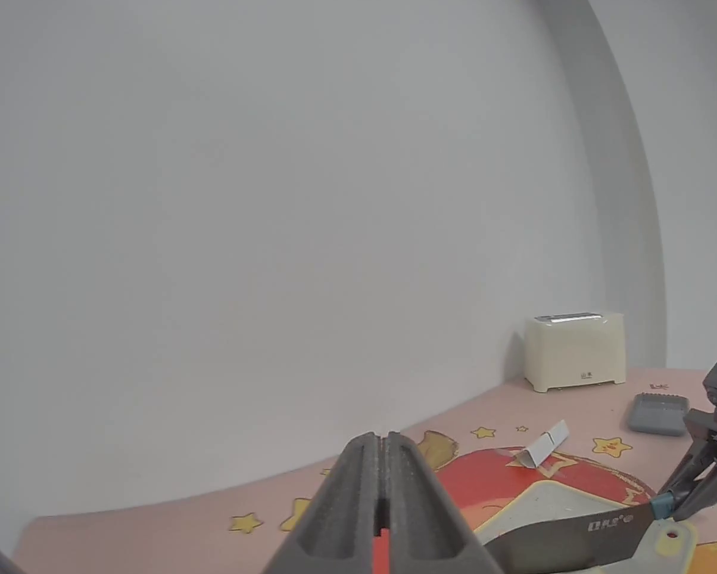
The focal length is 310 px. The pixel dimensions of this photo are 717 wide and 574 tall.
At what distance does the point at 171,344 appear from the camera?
1.362 ft

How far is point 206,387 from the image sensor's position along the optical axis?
1.430ft

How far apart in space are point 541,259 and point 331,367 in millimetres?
713

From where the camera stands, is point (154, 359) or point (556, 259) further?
point (556, 259)

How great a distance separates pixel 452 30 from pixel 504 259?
2.265 ft

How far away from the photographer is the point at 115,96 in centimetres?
36.8

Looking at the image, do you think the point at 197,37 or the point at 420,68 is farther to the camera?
the point at 420,68

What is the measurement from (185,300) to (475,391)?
642mm

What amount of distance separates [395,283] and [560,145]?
94.1cm

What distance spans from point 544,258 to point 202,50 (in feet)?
3.290

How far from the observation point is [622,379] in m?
0.550

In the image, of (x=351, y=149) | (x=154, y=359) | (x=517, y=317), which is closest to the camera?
(x=154, y=359)

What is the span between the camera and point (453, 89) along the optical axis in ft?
2.303

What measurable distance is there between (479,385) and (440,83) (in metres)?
0.759

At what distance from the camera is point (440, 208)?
660mm

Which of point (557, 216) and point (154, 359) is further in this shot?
point (557, 216)

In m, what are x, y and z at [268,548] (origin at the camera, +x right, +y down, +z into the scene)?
(-0.085, 0.240, 0.229)

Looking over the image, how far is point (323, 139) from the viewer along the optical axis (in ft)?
1.751

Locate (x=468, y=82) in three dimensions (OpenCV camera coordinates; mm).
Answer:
(301, -567, 732)

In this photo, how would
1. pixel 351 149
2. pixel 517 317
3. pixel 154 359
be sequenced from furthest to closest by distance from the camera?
pixel 517 317
pixel 351 149
pixel 154 359

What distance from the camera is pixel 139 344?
0.393 m

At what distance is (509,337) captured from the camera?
0.763 metres

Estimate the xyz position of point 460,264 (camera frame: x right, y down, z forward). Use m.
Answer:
(0.232, -0.050, 0.684)
